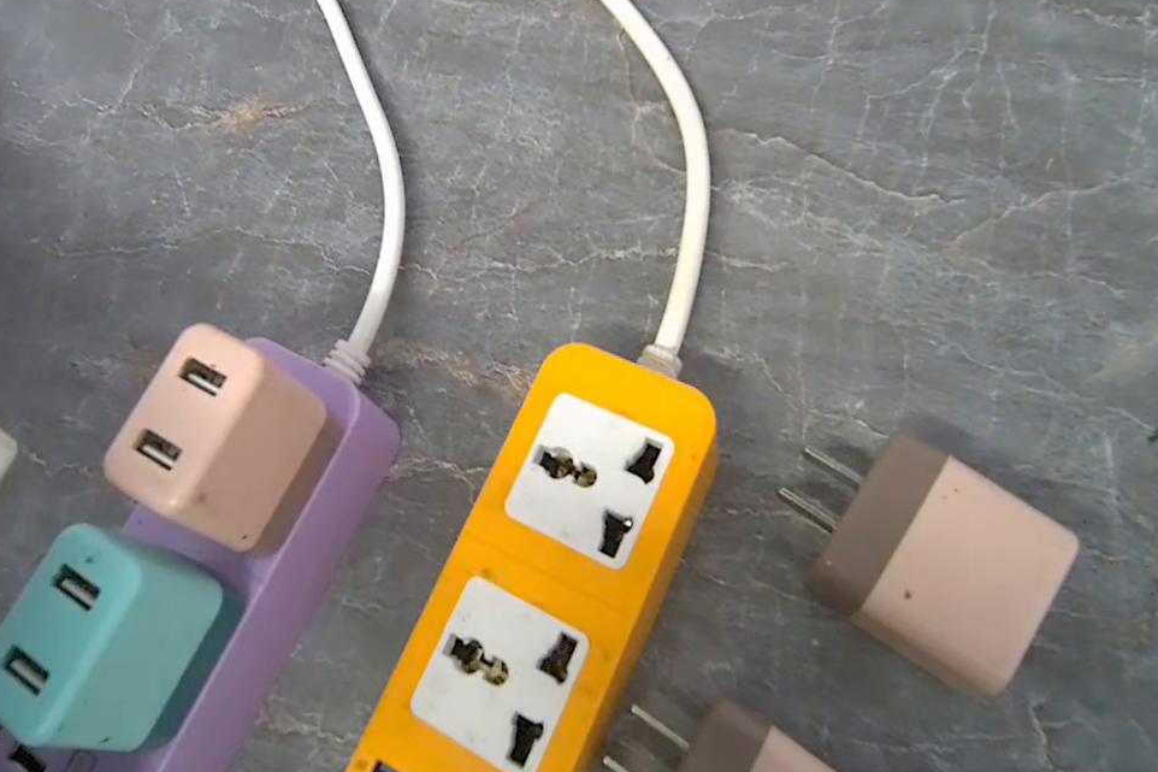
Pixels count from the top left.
In an unaltered print of this photo, which half, left or right, should you tell a friend to check for the teal plug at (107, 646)?
left
Where should a robot be, left or right of the teal plug, to push it away from the side edge of the picture it's nearest?
left
